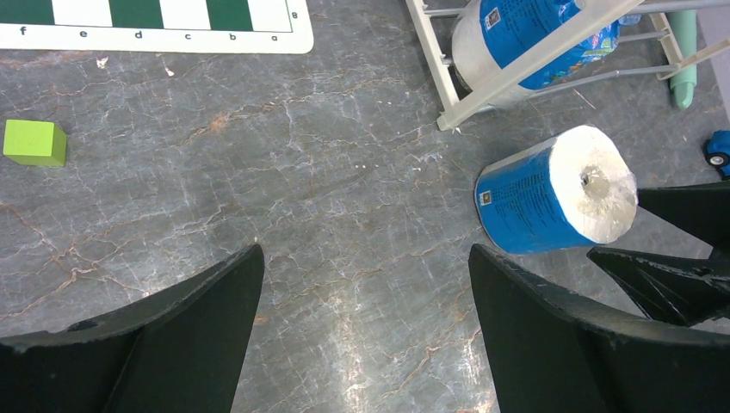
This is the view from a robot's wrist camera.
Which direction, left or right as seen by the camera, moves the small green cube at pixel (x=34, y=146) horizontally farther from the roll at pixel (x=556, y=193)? Left
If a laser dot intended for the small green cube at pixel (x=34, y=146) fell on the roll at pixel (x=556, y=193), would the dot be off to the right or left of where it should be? Right
